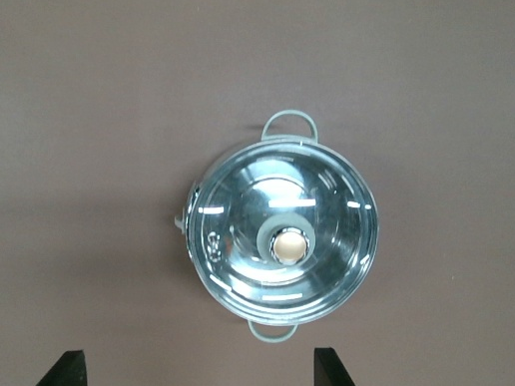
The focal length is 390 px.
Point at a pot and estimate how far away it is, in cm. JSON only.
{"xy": [277, 222], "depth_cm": 45.2}
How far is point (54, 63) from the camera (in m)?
0.579
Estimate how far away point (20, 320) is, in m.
0.649
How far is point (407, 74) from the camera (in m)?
0.582
